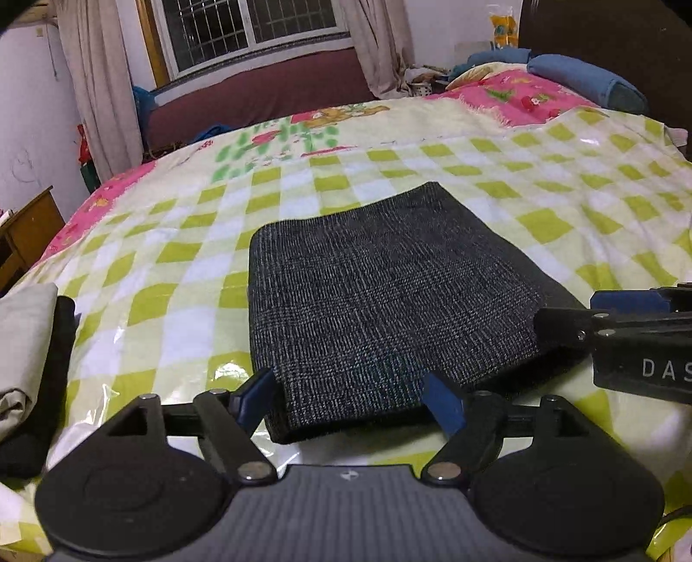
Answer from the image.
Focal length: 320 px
depth of the green-checked bed cover seen at (173, 303) ... 0.288 m
the glossy checked cover seen at (225, 372) distance from viewpoint ... 0.225 m
camera-to-folded grey pants seen at (381, 303) distance ... 0.198 m
sensor-to-spot at (517, 72) distance ... 0.718 m
